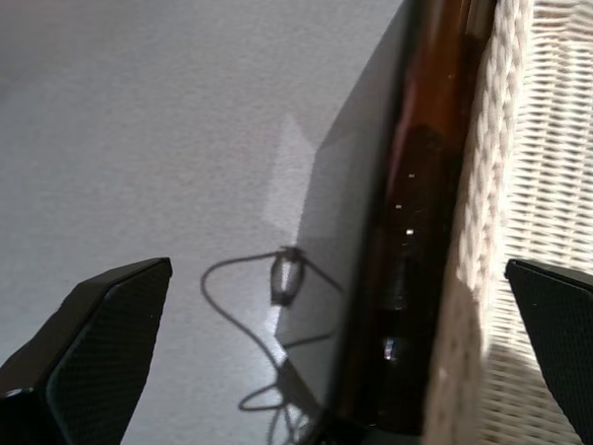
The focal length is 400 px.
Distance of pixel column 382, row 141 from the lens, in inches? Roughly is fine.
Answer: Close to 10 inches.
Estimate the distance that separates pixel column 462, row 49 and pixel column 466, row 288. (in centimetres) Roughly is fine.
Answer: 15 centimetres or so.
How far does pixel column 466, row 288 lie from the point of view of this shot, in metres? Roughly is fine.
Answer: Maybe 0.16 metres.
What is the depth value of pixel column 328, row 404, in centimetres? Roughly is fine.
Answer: It's roughly 22 centimetres from the lens.
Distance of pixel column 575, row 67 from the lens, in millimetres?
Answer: I'd say 242 millimetres.
